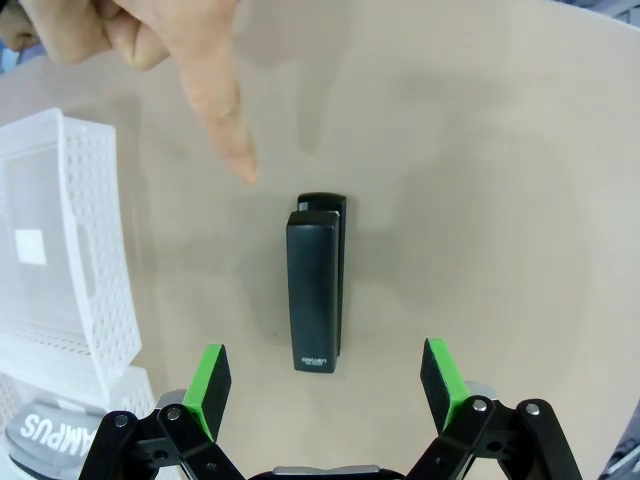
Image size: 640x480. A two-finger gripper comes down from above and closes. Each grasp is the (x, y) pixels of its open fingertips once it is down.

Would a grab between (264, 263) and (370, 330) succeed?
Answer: Yes

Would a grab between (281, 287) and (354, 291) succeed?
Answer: Yes

